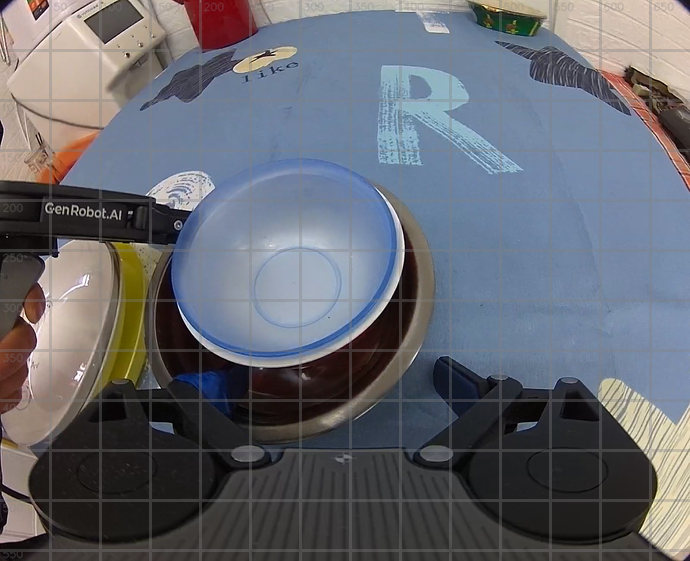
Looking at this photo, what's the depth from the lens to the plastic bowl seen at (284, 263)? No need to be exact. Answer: 0.14 m
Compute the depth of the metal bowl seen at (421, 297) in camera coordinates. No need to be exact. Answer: 0.11 m
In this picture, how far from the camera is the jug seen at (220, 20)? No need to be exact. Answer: 0.47 m
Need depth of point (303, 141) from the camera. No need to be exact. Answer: 0.26 m
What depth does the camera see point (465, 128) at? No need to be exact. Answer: 0.25 m
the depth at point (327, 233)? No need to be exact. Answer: 0.14 m
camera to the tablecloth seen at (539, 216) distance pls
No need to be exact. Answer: 0.19 m
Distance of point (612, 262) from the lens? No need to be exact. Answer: 0.16 m
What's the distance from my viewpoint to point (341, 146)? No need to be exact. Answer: 0.25 m
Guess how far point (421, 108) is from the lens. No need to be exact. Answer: 0.27 m
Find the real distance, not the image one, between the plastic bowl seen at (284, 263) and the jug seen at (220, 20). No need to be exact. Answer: 0.67 m
